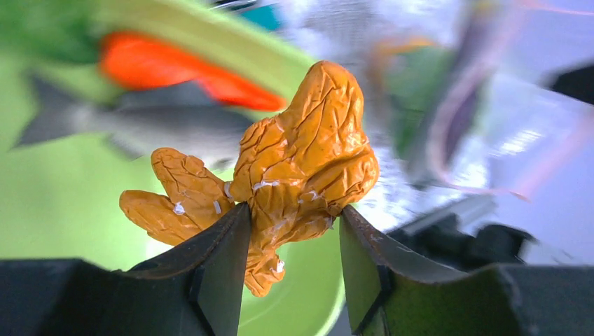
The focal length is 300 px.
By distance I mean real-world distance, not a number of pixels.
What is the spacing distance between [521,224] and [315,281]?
64.9 centimetres

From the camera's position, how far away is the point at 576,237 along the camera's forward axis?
0.642m

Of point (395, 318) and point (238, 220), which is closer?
point (395, 318)

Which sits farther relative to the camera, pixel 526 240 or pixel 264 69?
pixel 526 240

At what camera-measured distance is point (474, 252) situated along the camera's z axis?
454 millimetres

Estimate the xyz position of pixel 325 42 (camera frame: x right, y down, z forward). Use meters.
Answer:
(0.035, -0.166, 0.386)

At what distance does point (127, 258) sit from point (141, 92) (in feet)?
0.463

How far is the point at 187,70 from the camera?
0.795ft

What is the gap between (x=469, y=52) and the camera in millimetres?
266

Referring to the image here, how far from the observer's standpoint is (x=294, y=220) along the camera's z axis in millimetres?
136

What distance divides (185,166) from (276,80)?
7.43 inches

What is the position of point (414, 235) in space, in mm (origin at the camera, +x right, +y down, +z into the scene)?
(202, 110, 519)

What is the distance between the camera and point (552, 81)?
250 millimetres

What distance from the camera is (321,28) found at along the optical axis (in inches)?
14.98

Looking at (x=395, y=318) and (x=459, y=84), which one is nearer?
(x=395, y=318)

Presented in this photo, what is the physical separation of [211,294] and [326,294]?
0.258m

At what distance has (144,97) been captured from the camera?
23.8 cm
